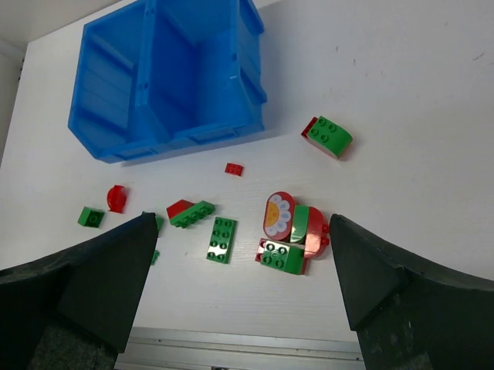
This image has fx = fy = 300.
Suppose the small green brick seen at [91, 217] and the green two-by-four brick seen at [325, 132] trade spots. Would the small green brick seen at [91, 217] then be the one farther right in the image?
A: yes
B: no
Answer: A
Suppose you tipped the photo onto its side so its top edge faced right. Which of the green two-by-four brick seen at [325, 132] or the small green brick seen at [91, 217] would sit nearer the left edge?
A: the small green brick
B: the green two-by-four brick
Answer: A
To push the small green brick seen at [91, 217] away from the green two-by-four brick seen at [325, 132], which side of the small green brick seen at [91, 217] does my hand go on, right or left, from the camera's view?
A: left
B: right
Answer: B
